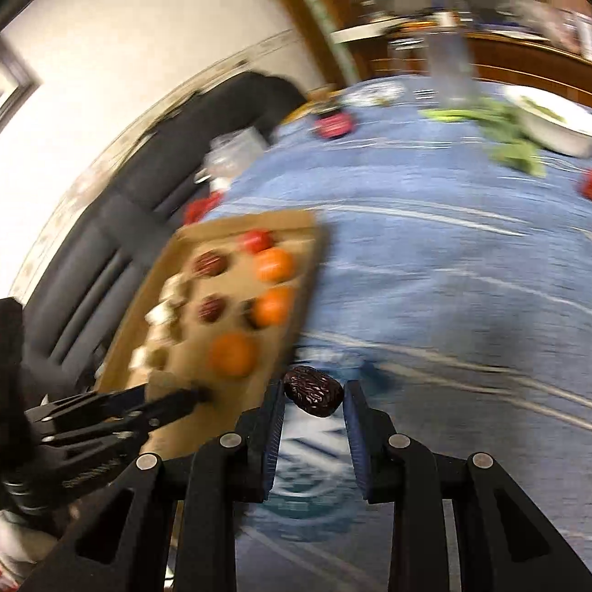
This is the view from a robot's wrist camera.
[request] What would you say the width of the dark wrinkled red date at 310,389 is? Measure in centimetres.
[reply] roughly 1.9 centimetres
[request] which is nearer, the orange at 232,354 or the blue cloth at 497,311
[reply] the blue cloth
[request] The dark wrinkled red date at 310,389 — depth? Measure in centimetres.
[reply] roughly 11.8 centimetres
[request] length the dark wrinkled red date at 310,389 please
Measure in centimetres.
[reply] roughly 2.7 centimetres
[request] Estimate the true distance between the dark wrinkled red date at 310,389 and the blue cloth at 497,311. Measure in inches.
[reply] roughly 5.8 inches
